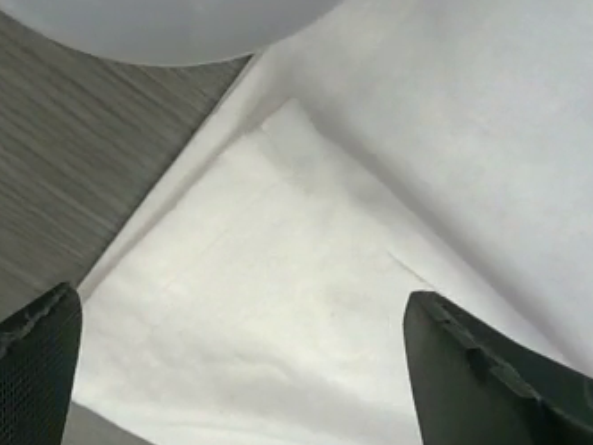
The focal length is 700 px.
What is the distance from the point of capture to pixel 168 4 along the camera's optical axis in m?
0.099

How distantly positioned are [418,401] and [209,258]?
117 mm

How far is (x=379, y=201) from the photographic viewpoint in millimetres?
234

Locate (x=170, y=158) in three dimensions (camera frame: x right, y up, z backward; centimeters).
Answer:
(-4.1, 2.1, -22.4)

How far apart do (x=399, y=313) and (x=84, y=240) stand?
0.114m

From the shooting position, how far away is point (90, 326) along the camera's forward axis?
0.253 m

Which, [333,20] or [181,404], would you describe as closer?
[333,20]

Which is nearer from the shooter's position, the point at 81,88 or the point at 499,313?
the point at 81,88

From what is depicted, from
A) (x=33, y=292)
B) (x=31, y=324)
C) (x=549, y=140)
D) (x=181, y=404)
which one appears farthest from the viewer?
(x=181, y=404)

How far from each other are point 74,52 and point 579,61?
0.152m

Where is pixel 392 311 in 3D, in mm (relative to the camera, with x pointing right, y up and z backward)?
(34, -32, -255)

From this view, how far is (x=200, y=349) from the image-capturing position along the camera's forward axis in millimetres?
260

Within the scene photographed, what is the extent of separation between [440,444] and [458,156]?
122 mm

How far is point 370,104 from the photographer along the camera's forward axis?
0.218m

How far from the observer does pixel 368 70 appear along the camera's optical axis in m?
0.213

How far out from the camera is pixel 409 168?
0.228m

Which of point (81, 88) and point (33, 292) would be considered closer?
point (81, 88)

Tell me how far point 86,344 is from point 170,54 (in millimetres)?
181

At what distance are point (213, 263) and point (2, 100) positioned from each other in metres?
0.086

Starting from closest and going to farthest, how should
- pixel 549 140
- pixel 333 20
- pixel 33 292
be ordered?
pixel 333 20, pixel 549 140, pixel 33 292

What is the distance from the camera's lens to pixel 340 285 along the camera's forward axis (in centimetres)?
24.8

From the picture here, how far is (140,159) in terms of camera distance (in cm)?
22.4

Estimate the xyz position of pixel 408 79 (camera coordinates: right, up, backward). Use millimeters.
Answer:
(34, 43, -214)
